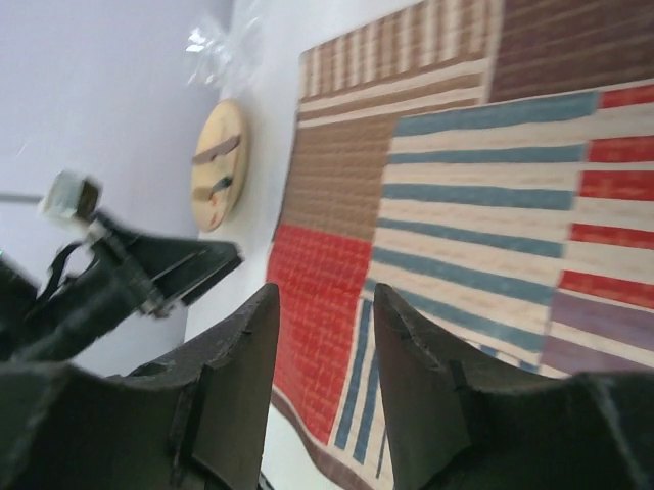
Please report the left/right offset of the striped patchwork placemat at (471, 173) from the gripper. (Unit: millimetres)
Right 95 mm.
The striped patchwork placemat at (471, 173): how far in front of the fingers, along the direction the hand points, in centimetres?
11.8 cm.
